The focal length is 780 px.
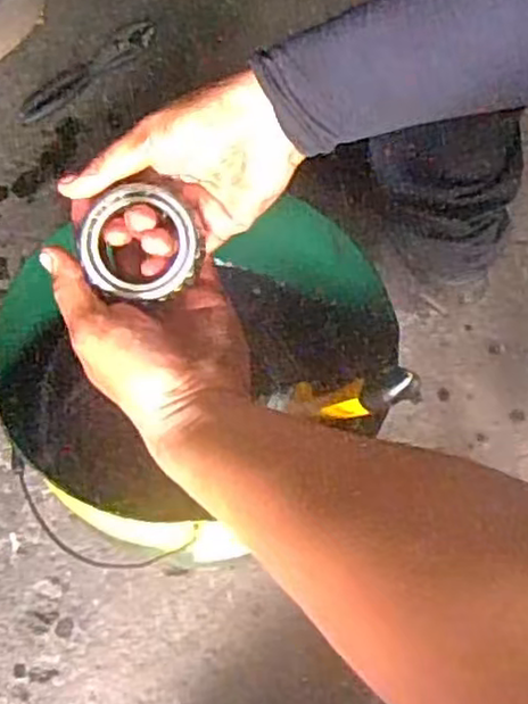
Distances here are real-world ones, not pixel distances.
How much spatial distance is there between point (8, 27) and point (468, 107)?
2.090 feet

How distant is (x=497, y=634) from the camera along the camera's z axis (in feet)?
0.84

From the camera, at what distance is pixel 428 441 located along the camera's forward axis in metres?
0.72

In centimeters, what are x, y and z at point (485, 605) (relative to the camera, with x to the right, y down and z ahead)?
(6.8, 7.7, 26.3)

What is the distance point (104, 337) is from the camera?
43.5cm

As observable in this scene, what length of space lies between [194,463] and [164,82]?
2.073 feet

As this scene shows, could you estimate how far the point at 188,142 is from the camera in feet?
1.50

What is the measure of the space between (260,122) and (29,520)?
403 millimetres

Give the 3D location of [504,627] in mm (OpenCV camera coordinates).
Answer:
(71, 81, 256)

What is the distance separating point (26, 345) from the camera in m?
0.57

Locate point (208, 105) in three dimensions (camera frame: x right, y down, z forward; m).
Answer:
(-0.033, -0.148, 0.447)

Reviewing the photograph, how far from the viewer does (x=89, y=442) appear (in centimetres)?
54.2

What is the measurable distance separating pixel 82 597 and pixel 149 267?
1.027 feet

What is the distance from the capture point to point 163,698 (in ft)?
2.04

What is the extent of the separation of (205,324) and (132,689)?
1.034ft

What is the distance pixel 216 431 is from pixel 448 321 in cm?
42.4

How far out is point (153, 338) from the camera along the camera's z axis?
0.44 m

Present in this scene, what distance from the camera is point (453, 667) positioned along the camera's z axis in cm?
26.0
